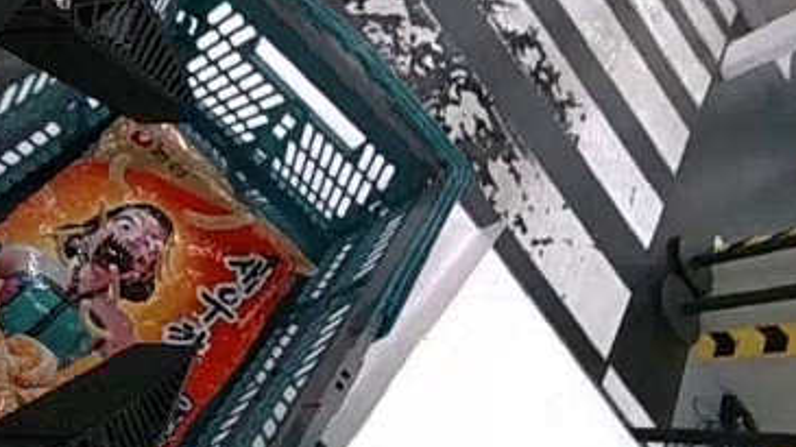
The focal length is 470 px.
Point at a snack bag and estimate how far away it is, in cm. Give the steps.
Location: (131, 258)
Opposite edges: (5, 222), (223, 381)
Size in pixels = √((223 - 5)² + (381 - 222)²) = 270 px
Real size ≈ 15.0 cm
Depth = focal length × real size / size in pixels = 470 × 15.0 / 270 = 26.1 cm
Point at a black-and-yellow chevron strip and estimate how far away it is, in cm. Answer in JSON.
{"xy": [788, 339], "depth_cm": 193.7}
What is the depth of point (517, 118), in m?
1.969
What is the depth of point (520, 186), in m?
1.844
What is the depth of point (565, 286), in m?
1.812
